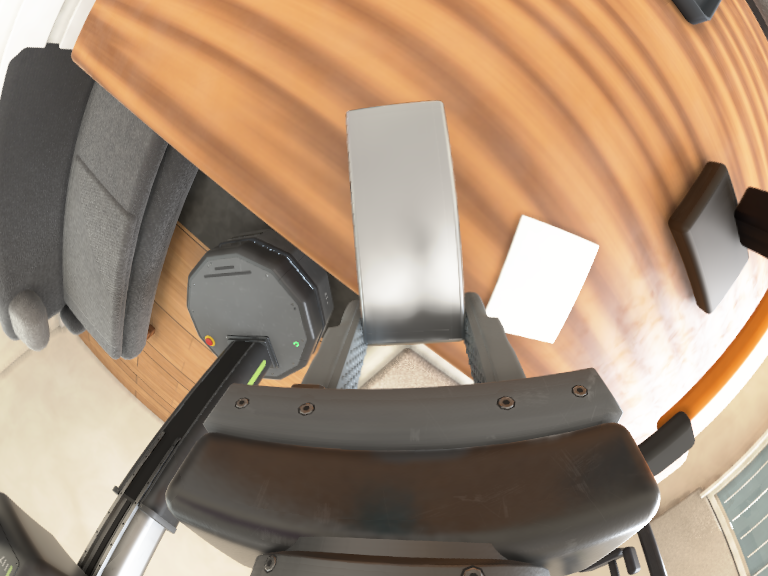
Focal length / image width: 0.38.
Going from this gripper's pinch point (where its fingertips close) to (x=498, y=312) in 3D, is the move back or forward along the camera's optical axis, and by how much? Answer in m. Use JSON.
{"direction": "forward", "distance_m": 0.072}

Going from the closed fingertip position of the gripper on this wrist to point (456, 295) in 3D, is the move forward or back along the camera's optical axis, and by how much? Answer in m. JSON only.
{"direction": "back", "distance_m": 0.030}

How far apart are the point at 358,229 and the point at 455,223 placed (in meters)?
0.045

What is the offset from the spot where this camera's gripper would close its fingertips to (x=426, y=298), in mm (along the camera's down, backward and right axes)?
(-9, 28, 3)

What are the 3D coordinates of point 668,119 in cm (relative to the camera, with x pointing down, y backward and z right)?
(-14.9, -14.2, 25.2)

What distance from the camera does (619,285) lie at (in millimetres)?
213

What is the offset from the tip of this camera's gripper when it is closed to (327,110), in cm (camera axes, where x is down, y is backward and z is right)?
(-14.2, -2.3, -5.8)

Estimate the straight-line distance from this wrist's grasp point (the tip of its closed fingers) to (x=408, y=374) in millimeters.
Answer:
765

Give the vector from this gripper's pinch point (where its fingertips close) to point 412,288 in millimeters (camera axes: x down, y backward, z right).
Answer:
(-13, 28, -4)

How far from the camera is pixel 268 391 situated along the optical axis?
78mm

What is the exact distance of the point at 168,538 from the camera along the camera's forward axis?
114.7 centimetres

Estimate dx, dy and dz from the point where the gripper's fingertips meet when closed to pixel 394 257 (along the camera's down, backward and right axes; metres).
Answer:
(-0.027, 0.028, -0.012)

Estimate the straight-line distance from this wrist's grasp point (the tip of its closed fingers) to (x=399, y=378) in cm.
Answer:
77.8

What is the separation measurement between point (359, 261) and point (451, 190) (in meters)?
0.054

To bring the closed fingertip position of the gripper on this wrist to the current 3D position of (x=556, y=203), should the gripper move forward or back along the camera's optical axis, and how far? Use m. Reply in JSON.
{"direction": "forward", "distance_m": 0.032}

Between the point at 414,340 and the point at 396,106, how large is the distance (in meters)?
0.114

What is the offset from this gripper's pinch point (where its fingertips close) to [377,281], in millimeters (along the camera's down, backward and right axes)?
(-16, 26, -20)

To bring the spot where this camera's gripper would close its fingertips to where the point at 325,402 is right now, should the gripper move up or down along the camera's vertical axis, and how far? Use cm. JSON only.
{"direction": "down", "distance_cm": 1.7}

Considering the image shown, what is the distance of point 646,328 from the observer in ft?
0.745

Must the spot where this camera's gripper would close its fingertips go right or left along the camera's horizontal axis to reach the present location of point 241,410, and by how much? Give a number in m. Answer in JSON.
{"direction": "left", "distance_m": 0.057}
